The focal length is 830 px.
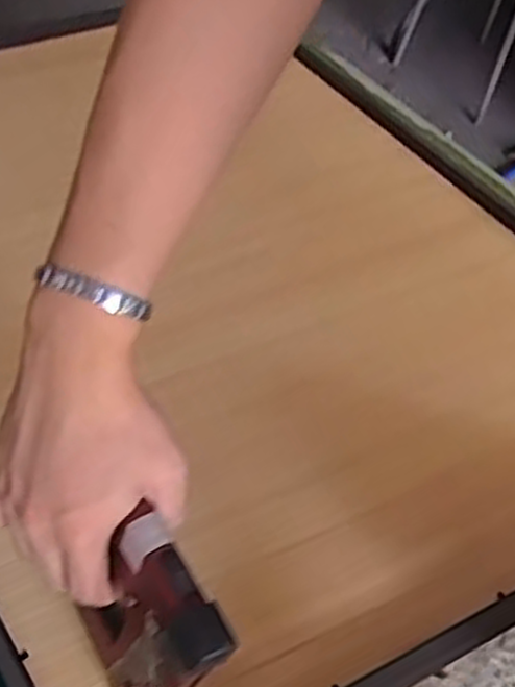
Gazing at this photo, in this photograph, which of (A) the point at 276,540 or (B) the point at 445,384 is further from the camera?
(B) the point at 445,384

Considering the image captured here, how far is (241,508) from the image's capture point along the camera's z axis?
576 millimetres

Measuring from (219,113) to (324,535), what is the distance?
30.6cm

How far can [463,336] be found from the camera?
0.76 metres

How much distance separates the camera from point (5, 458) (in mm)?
403

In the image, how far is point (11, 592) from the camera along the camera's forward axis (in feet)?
1.65

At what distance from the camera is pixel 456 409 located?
68.7 cm

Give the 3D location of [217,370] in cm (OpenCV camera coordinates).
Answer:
(-3.3, 2.4, 66.8)

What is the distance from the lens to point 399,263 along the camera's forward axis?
81.6 cm

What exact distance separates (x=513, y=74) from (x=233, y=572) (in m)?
2.41

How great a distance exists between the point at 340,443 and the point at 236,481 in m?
0.09

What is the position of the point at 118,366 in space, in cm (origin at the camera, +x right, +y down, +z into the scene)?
(-6.6, 1.2, 38.9)

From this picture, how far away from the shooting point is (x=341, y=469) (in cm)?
61.9

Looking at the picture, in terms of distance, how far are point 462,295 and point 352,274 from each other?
0.10 meters

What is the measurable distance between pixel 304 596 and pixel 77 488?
21.4cm

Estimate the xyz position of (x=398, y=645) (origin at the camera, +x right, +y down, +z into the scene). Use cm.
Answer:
(8.8, 18.9, 50.6)

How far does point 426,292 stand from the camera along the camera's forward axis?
791 mm

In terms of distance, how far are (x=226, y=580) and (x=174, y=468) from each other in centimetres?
16.4

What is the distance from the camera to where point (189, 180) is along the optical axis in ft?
1.26
